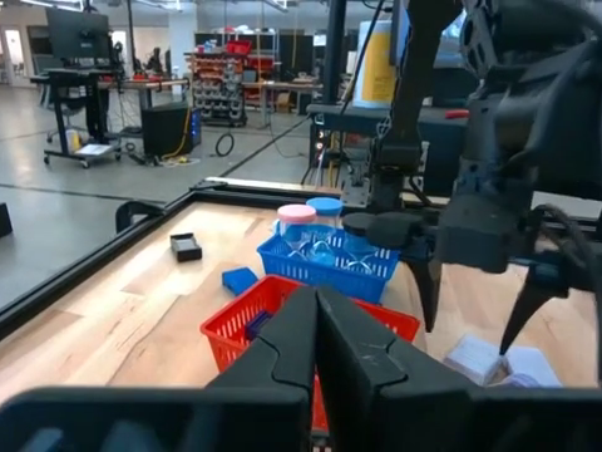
estimated depth of the spot at pixel column 181, row 114 ... 4429 mm
the spot at pixel column 335, row 129 depth value ... 1124 mm
range to the spot at pixel column 340, row 249 ... 444 mm
the spot at pixel column 107, row 145 vs the spot at pixel column 336, row 371 farther ... the spot at pixel column 107, row 145
